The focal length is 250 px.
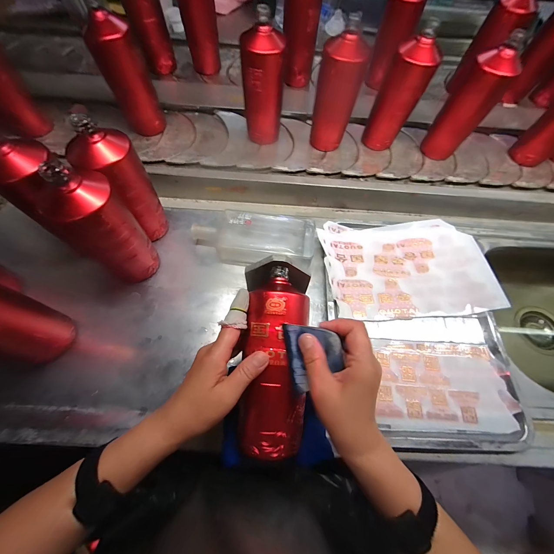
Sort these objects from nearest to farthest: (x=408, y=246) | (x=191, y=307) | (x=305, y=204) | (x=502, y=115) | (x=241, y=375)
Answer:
(x=241, y=375)
(x=191, y=307)
(x=408, y=246)
(x=305, y=204)
(x=502, y=115)

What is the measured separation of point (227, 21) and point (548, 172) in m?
1.099

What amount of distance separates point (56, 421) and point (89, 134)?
38.8cm

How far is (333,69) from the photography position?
1.433 feet

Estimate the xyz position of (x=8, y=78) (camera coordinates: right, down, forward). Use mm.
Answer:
(-523, -385, 479)

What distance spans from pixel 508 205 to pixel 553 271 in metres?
0.206

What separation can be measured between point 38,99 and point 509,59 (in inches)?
37.35

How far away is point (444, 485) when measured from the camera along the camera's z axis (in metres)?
0.817

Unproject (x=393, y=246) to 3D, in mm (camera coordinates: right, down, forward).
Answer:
(231, -61, 488)

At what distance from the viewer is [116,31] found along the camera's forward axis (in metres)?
0.424

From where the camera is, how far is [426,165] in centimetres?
56.1

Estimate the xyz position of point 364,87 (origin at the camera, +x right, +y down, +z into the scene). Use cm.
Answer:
(23.7, -51.5, 67.0)

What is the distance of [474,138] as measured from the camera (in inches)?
24.04

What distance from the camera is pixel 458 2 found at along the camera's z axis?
937 millimetres

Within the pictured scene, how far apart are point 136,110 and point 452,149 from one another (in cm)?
68.6

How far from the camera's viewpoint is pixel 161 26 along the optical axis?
611 millimetres

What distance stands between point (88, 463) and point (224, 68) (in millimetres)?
899

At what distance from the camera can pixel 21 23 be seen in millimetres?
749

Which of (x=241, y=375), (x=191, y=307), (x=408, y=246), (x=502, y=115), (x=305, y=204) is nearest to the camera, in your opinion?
(x=241, y=375)

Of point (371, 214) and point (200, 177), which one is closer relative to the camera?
point (200, 177)

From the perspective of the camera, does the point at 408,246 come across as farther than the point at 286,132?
No

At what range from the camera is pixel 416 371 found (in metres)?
0.393

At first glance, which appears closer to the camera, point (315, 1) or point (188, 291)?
point (188, 291)
